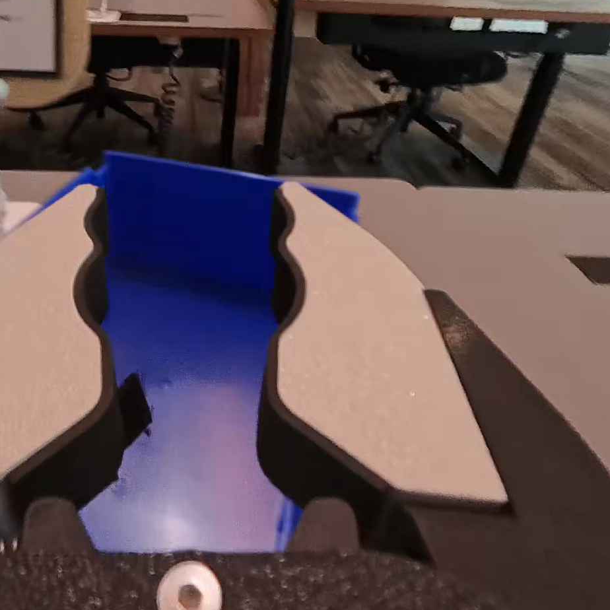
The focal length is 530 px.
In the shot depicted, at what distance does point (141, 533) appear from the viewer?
0.957 ft

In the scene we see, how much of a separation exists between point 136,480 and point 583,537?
0.934 ft

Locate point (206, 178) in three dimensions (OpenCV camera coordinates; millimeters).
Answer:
(-84, -104, 417)

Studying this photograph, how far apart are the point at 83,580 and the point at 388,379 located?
4.8cm

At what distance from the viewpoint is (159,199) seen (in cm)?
43.0

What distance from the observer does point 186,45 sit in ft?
4.970

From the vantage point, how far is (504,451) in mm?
77

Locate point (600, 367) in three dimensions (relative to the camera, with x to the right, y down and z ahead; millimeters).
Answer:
(215, 41, 486)

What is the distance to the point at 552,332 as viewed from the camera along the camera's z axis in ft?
1.671

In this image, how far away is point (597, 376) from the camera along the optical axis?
476 millimetres

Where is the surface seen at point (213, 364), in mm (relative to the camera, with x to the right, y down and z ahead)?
(-72, 41, 393)

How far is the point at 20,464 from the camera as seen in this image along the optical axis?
62 mm

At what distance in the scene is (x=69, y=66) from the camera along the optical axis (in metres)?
0.346

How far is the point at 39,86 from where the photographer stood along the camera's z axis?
34.7 cm
